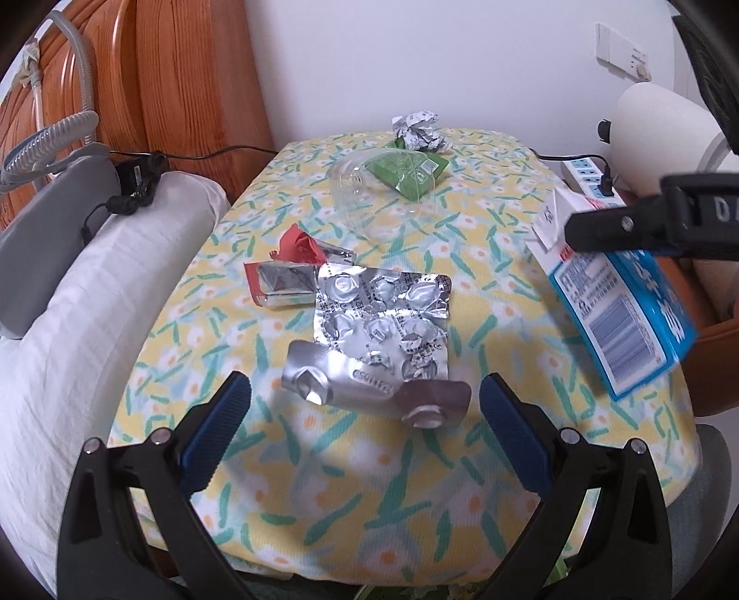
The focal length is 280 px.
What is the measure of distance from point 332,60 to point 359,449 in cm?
51.5

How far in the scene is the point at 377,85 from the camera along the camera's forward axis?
0.373m

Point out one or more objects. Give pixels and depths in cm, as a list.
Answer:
- floral tabletop (485, 296): 16.3 cm

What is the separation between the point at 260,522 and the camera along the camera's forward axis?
0.090 m

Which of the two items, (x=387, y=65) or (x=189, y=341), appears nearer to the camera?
(x=189, y=341)

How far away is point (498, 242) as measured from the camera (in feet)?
0.646

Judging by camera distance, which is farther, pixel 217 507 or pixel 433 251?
pixel 433 251

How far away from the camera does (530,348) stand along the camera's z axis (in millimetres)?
135

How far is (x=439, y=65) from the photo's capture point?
33.8cm

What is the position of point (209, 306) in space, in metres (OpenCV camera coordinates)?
(-0.109, 0.004, 0.179)

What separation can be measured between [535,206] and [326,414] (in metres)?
0.255

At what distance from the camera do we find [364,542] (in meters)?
0.083

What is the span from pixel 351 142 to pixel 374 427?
0.386 meters

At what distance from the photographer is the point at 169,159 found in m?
0.291

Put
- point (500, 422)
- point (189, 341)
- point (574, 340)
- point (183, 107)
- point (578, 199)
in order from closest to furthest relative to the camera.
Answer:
point (500, 422)
point (578, 199)
point (574, 340)
point (189, 341)
point (183, 107)

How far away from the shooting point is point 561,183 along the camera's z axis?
0.260 metres

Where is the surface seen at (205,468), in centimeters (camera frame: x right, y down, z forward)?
(-4.9, 5.2, 6.6)

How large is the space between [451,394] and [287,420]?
0.252 ft
